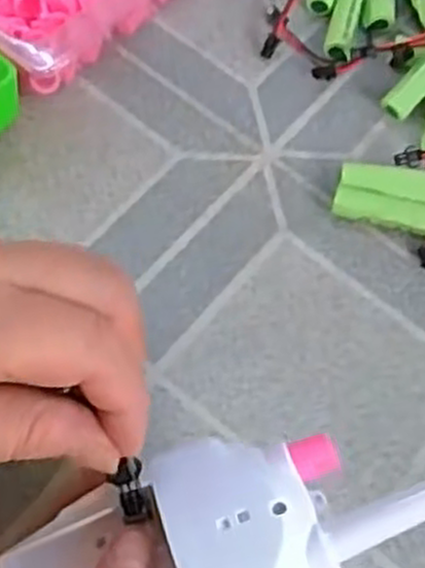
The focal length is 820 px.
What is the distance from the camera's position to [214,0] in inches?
17.16

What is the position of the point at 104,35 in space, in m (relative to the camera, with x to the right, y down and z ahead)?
(-0.053, -0.122, 0.398)

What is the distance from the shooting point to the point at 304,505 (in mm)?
254

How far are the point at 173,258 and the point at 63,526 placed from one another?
13.7cm

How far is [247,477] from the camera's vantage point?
25.8cm

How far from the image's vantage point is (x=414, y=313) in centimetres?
37.0

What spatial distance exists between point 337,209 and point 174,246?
78 millimetres

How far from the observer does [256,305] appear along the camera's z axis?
0.364 metres

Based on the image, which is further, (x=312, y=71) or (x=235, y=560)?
(x=312, y=71)

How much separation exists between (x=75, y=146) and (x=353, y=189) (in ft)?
0.438

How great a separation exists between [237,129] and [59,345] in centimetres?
21.2

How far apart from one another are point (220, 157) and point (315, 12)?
10.7cm

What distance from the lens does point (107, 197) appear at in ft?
1.254

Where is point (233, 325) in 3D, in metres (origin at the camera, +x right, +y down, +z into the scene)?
(0.009, 0.018, 0.359)

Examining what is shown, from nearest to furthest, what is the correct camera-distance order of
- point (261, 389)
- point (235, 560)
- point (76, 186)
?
point (235, 560) < point (261, 389) < point (76, 186)

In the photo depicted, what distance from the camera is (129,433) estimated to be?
24.6 centimetres

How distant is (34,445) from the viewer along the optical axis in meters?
0.241

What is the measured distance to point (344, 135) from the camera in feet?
1.335

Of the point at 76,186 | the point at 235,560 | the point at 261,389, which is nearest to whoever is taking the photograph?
the point at 235,560

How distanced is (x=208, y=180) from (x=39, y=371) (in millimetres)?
187

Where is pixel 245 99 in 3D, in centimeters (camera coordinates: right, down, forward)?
(1.7, -9.4, 41.2)

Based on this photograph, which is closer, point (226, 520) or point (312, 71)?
point (226, 520)
